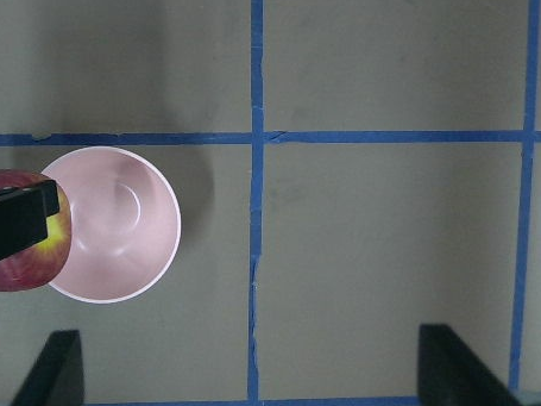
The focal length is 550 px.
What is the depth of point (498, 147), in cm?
47.5
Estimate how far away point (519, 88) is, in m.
0.471
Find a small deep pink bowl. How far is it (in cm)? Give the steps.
Location: (125, 207)
Edge pixels: (108, 147), (118, 300)
Apparent size = sqrt((118 - 108)^2 + (300 - 147)^2) = 153 px
Actual size ≈ 11.9 cm
Depth = focal length * actual size / apparent size = 550 * 11.9 / 153 = 42.8 cm
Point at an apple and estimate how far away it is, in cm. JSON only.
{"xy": [35, 264], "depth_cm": 33.6}
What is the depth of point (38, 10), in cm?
45.2
